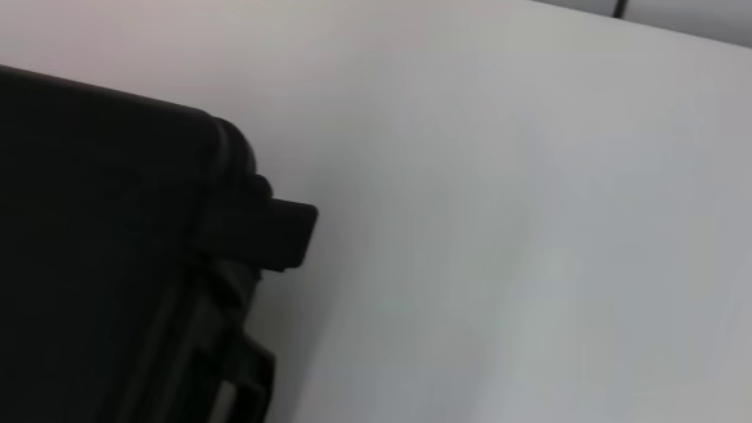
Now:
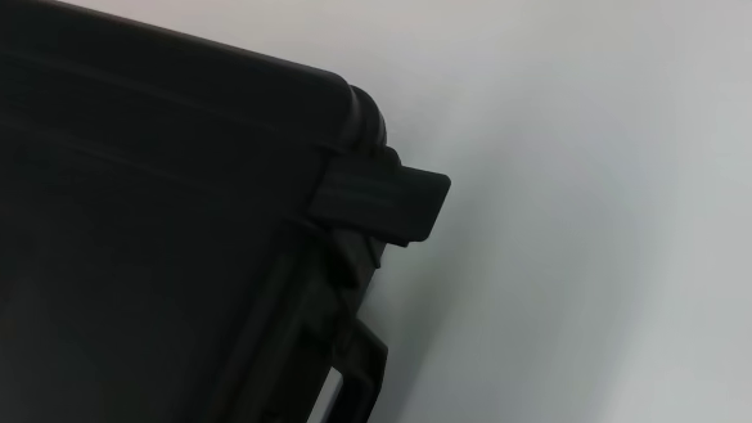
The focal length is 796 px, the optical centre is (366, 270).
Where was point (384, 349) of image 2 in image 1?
[272, 357]
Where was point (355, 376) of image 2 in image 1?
[247, 385]
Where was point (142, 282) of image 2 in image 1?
[34, 324]
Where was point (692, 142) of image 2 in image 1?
[529, 144]
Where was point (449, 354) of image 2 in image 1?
[332, 354]
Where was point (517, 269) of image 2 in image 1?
[387, 271]
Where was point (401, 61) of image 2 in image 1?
[264, 82]
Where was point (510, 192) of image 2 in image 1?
[375, 200]
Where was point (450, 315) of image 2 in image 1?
[330, 319]
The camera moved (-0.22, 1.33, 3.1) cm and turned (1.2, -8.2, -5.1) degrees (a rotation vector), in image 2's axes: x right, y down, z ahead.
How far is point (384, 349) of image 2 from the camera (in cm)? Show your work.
Match in image 1: (272, 357)
Lens distortion: small
With the camera's turn undone = (272, 357) rotated by (-1.2, 8.2, 5.1) degrees = (378, 370)
Parallax in y = 370 - 349 = 21 px
Pixels from centre = 370 - 270 = 100 px
Depth = (focal length * move down - pixels from centre * move ahead) / parallax = (796 * 1.33 - 100 * 3.1) / 21 = (1058.68 - 310) / 21 = 748.68 / 21 = 35.7 cm
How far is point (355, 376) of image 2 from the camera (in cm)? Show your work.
Match in image 1: (247, 385)
Lens distortion: small
With the camera's turn undone = (247, 385) rotated by (-1.2, 8.2, 5.1) degrees = (351, 395)
Parallax in y = 395 - 376 = 19 px
Pixels from centre = 395 - 270 = 125 px
Depth = (focal length * move down - pixels from centre * move ahead) / parallax = (796 * 1.33 - 125 * 3.1) / 19 = (1058.68 - 387.5) / 19 = 671.18 / 19 = 35.3 cm
